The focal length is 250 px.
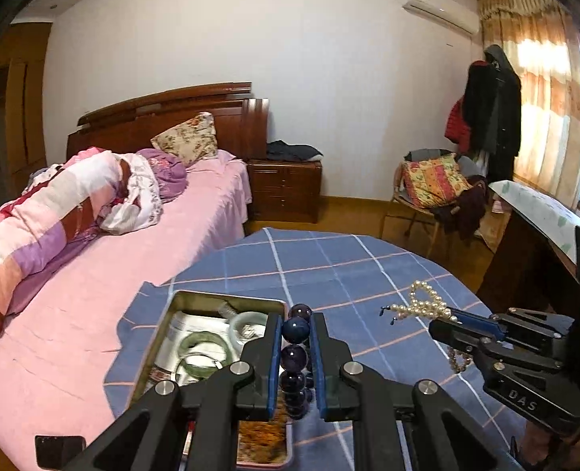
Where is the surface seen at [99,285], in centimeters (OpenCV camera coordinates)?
(-53.6, 12.6, 53.0)

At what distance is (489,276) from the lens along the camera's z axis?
1.045m

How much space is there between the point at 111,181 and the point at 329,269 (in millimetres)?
912

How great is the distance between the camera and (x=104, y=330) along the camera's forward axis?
40.9 centimetres

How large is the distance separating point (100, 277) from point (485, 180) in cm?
187.8

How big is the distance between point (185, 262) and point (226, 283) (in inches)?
14.80

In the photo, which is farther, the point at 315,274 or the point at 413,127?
the point at 413,127

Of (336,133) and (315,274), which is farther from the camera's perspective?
(336,133)

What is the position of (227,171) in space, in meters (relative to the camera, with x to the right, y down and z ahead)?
(-0.393, -0.410, 1.491)

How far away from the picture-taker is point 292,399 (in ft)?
0.371

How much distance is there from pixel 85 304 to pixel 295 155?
160.2 centimetres

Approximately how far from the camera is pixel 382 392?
0.196 feet

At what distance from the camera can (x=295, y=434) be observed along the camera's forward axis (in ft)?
0.609

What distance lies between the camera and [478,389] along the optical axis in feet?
0.656

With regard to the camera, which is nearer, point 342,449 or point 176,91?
point 342,449

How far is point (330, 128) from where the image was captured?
190.7 cm

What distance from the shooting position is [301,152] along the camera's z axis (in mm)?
1802

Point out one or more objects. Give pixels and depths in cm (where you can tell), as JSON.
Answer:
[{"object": "black phone", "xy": [60, 451]}, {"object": "pearls", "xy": [423, 307], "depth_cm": 16.5}, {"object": "open tin", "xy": [159, 341], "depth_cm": 23.2}, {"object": "dark purple bead bracelet", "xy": [296, 357]}, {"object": "nightstand", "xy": [285, 189], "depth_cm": 174.9}, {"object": "pink bed", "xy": [91, 301], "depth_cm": 47.4}]
